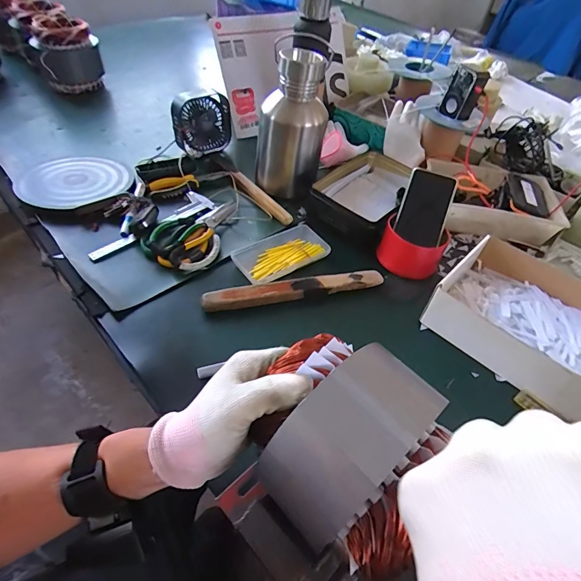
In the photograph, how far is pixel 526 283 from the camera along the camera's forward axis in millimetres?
597

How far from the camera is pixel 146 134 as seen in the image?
2.944ft

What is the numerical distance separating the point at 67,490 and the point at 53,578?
236mm

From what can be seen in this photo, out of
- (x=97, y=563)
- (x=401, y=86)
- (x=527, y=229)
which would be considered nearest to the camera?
(x=97, y=563)

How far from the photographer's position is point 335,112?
2.973 ft

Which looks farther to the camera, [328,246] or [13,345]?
[13,345]

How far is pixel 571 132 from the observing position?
908 mm

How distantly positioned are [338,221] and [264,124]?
0.732 ft

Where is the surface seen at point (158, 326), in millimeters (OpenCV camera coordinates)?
(-182, 49, 526)

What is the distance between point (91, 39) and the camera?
0.920 metres

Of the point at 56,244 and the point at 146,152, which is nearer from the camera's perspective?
the point at 56,244

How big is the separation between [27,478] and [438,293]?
48.9 cm

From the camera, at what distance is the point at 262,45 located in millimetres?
875

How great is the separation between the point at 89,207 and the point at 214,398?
20.05 inches

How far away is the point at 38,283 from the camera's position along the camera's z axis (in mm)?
1522

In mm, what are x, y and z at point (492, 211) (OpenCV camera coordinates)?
(373, -145, 704)

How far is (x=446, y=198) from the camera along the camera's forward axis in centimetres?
64.0

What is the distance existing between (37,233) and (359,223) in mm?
541

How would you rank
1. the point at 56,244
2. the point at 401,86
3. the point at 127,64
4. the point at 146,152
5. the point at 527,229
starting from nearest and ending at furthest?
the point at 56,244
the point at 527,229
the point at 146,152
the point at 401,86
the point at 127,64

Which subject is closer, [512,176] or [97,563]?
[97,563]

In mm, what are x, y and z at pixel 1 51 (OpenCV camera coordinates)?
(-786, -651, 1039)

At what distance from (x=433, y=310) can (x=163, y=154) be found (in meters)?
0.638

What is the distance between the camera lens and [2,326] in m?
1.430
